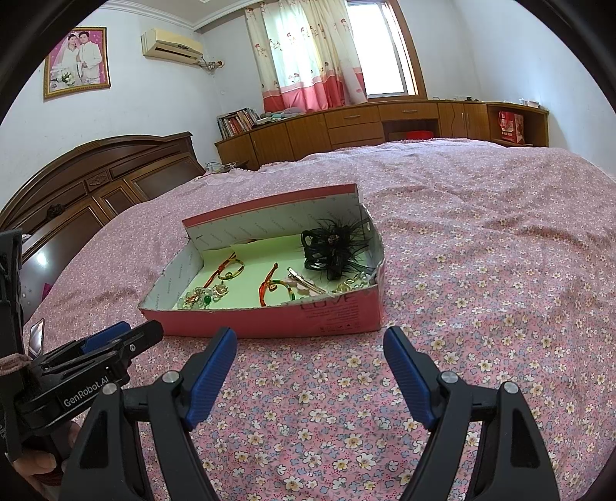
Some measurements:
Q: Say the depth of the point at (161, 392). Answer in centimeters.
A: The depth is 6.0 cm.
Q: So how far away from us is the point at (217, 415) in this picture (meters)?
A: I'd say 0.155 m.
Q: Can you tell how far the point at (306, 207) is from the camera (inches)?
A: I'd say 11.8 in.
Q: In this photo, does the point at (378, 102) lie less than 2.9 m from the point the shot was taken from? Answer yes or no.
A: yes
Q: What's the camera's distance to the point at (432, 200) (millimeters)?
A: I'd estimate 350 mm.
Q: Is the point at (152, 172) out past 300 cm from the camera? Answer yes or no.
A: no
